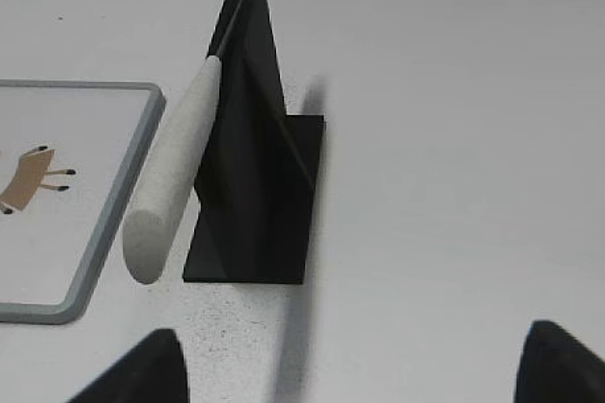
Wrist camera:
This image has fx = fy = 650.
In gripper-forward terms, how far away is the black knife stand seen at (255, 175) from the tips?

11.1 in.

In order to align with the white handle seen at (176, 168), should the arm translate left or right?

Left.

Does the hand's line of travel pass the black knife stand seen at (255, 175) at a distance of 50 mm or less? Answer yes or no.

No.

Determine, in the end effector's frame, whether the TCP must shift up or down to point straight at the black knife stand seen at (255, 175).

Down.

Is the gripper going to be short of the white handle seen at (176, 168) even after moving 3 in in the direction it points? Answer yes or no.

Yes.

